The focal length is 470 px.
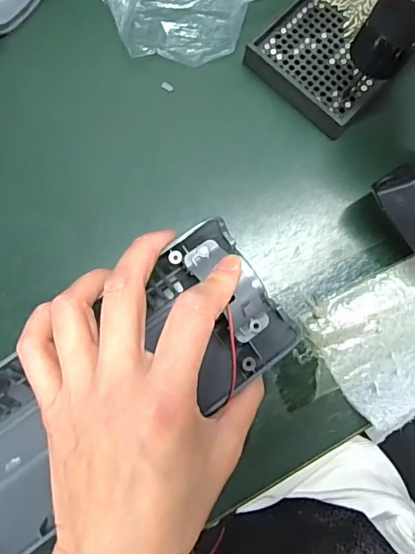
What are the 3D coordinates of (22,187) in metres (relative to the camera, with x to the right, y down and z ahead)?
(-0.129, -0.063, 0.330)

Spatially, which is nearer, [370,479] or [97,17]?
[97,17]

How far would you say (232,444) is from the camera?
24.8cm

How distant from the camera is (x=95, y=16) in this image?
0.33m

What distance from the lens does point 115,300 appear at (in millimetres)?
232

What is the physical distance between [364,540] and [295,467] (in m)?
0.14

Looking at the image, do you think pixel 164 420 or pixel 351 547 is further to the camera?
pixel 351 547

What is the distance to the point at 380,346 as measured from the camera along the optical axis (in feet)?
1.01

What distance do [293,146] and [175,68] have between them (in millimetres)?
104

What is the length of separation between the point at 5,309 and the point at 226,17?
0.846 feet

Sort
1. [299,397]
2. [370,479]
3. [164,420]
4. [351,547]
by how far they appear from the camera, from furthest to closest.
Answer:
1. [370,479]
2. [351,547]
3. [299,397]
4. [164,420]

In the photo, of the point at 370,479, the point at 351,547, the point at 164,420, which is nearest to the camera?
the point at 164,420

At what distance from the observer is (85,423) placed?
225 mm

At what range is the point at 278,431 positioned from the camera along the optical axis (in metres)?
0.31

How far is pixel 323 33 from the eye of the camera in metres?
0.32

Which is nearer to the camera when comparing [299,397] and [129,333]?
[129,333]

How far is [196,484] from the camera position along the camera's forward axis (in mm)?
224

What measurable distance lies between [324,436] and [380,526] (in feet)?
0.48

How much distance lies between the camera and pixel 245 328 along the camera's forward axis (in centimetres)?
26.7

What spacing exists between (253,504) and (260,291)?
0.23 m

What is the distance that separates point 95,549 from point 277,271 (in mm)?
179

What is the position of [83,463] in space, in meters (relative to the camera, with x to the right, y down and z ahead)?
(-0.054, 0.081, 0.225)

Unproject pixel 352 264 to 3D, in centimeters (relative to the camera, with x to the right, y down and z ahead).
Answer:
(9.8, -0.9, 31.7)
